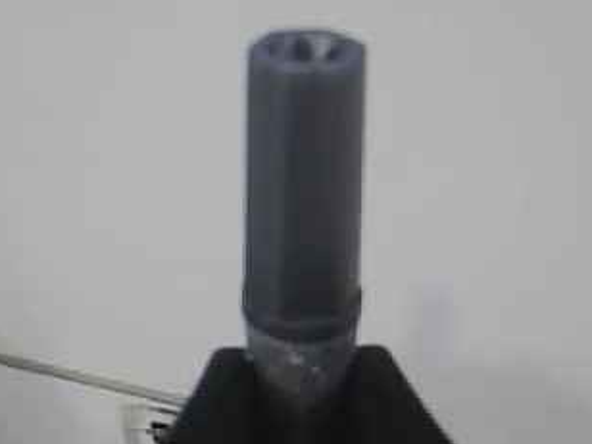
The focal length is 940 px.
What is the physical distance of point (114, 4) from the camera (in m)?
0.58

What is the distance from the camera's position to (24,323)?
16.19 inches

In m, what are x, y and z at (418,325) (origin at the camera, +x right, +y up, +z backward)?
(0.050, -0.042, -0.385)

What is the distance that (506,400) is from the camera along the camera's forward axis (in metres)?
0.36

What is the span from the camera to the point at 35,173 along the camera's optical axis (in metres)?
0.48

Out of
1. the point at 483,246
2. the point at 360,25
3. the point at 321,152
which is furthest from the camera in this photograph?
the point at 360,25

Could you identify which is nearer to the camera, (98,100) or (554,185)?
(554,185)

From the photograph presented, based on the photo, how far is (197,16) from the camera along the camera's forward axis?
0.56 metres

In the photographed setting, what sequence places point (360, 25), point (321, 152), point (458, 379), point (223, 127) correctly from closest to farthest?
1. point (321, 152)
2. point (458, 379)
3. point (223, 127)
4. point (360, 25)

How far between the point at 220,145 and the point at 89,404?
0.15m

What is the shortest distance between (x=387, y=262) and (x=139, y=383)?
0.12 metres

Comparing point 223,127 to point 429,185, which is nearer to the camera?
point 429,185

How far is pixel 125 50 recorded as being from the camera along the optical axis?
544mm

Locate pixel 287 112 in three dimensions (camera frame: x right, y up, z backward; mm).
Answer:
(-1, 11, -96)

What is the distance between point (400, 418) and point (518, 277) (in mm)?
309

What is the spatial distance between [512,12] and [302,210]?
458 millimetres

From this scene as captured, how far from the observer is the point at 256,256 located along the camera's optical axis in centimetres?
10.5

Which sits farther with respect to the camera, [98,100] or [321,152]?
[98,100]

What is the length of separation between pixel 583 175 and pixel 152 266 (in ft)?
0.66

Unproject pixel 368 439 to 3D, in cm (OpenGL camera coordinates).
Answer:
(0.7, -2.1, -9.4)

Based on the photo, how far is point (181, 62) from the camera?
0.53m

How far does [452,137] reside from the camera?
46.0 centimetres

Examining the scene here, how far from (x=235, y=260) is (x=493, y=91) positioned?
165 millimetres
